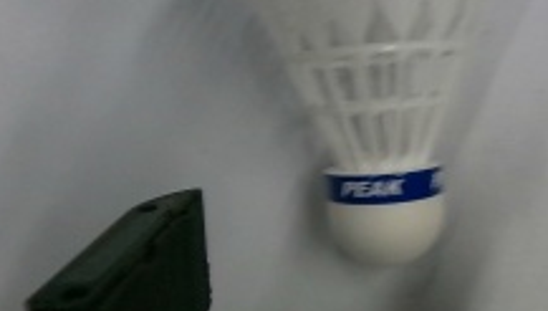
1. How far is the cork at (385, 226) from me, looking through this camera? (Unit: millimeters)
113 millimeters
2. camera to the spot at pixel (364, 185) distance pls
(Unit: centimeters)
11.2 centimeters
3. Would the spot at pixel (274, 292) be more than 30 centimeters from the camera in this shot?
no
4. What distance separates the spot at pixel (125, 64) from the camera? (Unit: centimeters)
14.6 centimeters
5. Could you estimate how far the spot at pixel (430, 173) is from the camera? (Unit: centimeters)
11.2 centimeters
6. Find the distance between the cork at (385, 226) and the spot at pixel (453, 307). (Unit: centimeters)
3.6 centimeters
